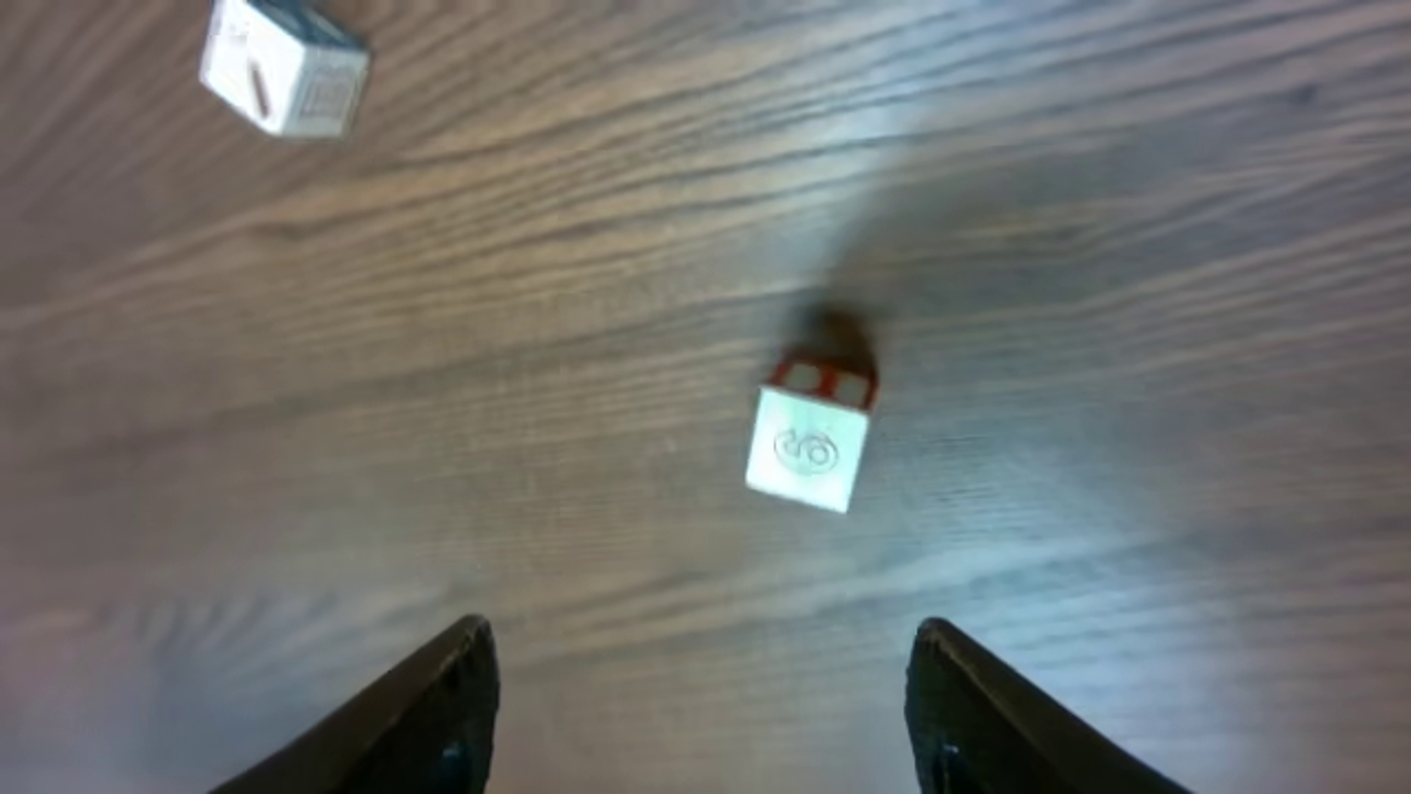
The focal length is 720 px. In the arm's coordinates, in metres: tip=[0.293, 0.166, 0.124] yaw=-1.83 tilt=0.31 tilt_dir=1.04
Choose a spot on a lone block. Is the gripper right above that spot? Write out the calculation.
Lone block: at (803, 448)
Where the gripper would land: (814, 405)
Offset right in the picture ~ -0.002 m
Offset up in the picture ~ -0.013 m
Picture right, in the arm's axes = (cos(yaw), sin(yaw)) = (cos(-1.83), sin(-1.83)) = (-0.256, -0.967)
Picture up, in the arm's axes = (-sin(yaw), cos(yaw)) = (0.967, -0.256)
Move = offset right * picture right + offset up * picture up = -0.002 * (-0.256, -0.967) + (-0.013) * (0.967, -0.256) = (-0.012, 0.005) m
New position = tip + move = (0.293, 0.166) + (-0.012, 0.005) = (0.281, 0.171) m
Distance to move = sqrt((-0.012)**2 + 0.005**2) = 0.013 m
Lined up (within 0.02 m)? 0.013 < 0.02, so yes
